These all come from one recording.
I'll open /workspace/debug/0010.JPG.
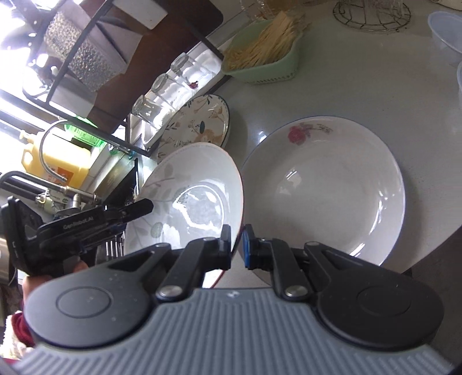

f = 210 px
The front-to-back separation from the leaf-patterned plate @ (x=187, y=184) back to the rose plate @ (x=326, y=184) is 1.5 inches.
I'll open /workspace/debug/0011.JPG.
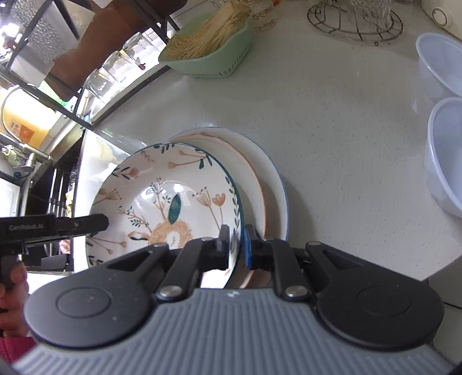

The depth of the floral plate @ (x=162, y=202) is 7.8 inches.
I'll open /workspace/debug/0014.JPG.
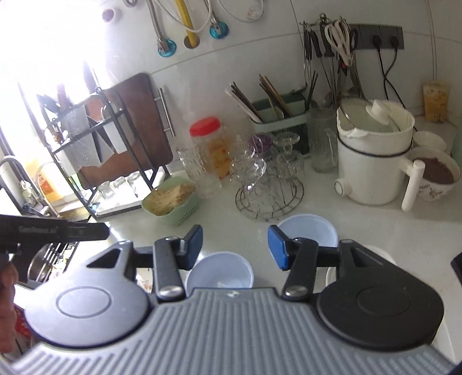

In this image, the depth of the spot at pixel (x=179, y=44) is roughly 20.0 inches.
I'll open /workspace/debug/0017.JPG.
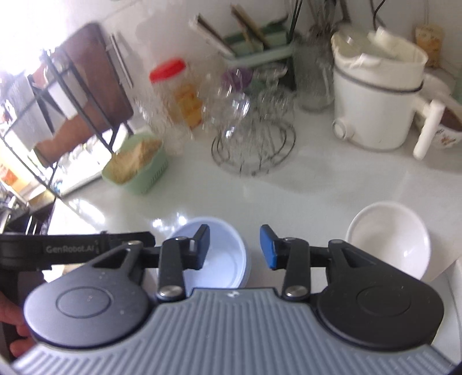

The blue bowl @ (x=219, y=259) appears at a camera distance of 11.2 inches.
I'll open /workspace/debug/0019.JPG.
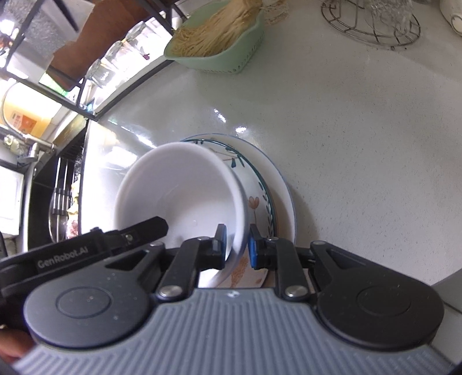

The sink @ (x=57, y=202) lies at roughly 20.1 inches from the camera.
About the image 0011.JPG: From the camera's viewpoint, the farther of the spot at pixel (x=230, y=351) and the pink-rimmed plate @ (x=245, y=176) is the pink-rimmed plate @ (x=245, y=176).
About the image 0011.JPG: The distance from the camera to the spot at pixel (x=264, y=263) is 3.6 inches.
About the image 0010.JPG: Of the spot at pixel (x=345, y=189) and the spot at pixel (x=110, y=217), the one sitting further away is the spot at pixel (x=345, y=189).
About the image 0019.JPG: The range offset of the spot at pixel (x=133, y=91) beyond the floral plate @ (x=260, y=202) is 8.2 inches.
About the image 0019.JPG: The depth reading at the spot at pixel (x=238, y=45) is 8.6 inches.
